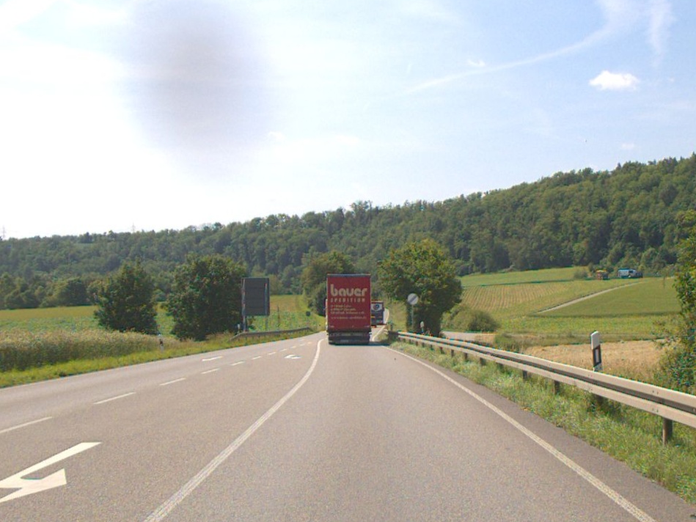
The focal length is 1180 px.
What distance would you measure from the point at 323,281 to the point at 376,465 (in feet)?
182

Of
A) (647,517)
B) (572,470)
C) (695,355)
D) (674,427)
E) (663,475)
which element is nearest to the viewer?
(647,517)

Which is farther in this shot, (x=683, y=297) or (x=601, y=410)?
(x=683, y=297)

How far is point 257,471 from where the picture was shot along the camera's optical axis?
468 inches

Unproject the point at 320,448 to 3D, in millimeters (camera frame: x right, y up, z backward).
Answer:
(-320, -2112, -13965)

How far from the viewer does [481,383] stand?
27933mm

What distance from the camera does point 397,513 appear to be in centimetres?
937

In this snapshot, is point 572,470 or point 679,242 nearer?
point 572,470

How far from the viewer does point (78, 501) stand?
1007 cm

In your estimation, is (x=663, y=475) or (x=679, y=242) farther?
(x=679, y=242)

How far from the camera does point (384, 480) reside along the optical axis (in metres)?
11.3

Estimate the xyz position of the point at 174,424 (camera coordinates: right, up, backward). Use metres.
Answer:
(-2.48, -2.24, -17.12)

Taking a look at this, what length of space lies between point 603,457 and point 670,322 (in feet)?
42.1

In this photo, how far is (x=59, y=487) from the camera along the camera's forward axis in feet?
35.5

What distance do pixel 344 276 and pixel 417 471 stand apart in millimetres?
56173

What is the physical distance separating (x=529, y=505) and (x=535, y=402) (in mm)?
10622

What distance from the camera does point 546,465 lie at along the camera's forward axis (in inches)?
492

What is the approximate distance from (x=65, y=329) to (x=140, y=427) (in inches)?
1074

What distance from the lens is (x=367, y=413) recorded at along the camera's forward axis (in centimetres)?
1878

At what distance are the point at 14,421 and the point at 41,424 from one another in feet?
2.78

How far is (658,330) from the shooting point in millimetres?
25460

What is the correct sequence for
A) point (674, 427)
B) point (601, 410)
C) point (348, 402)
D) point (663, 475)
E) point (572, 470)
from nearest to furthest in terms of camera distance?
1. point (663, 475)
2. point (572, 470)
3. point (674, 427)
4. point (601, 410)
5. point (348, 402)

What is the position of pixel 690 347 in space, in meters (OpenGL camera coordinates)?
(7.40, -1.76, -25.17)
